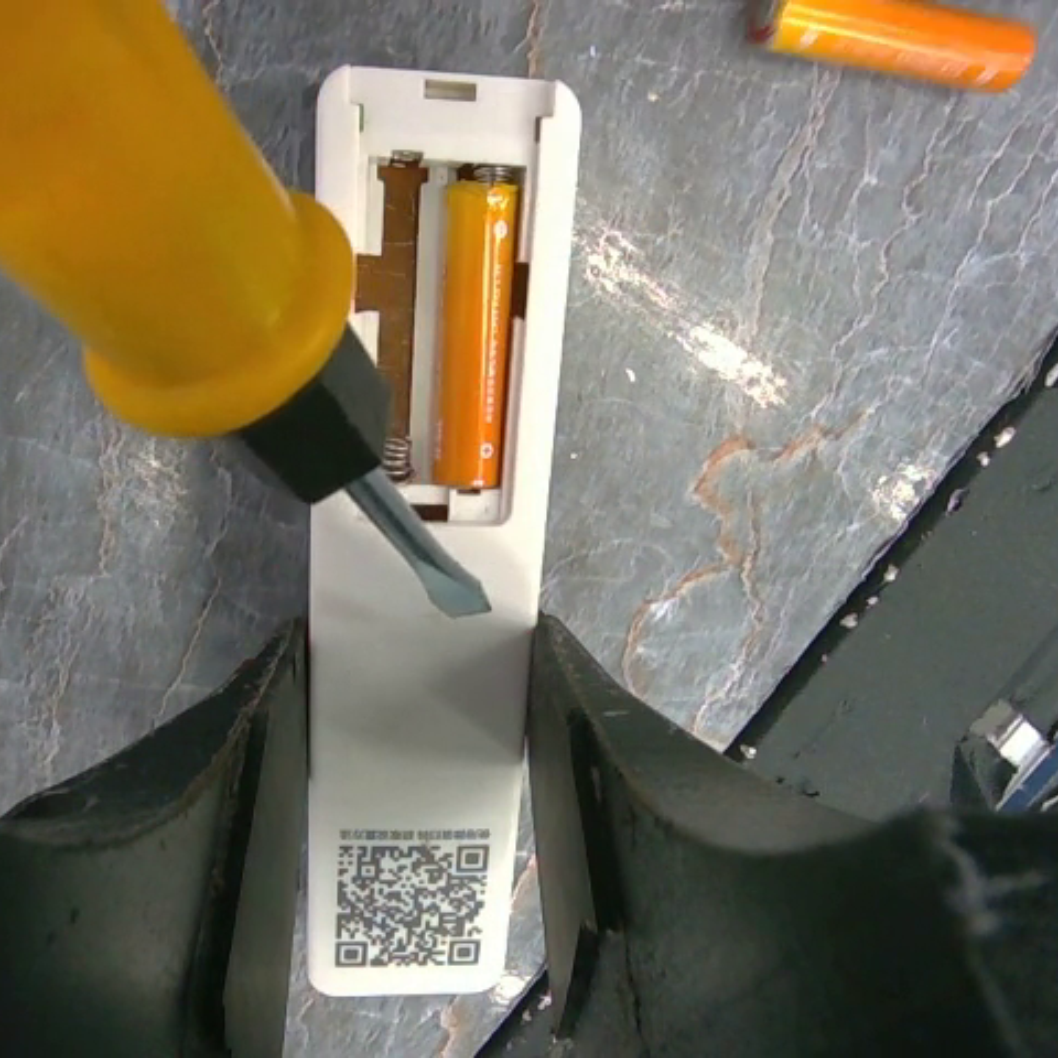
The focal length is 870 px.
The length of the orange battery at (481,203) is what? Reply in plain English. The real-world length of the orange battery at (481,203) comes to approximately 44 millimeters.
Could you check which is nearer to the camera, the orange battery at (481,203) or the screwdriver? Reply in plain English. Comparing the orange battery at (481,203) and the screwdriver, the smaller distance from the camera belongs to the screwdriver.
